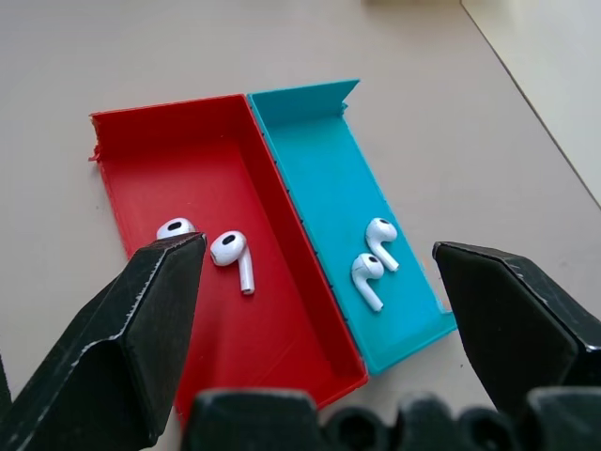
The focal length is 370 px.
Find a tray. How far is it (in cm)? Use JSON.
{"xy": [281, 244], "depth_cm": 18.6}
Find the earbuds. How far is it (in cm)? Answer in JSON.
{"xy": [371, 263], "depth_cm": 18.8}
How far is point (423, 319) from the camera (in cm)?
19.9
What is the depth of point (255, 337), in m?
0.168
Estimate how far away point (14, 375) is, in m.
0.139
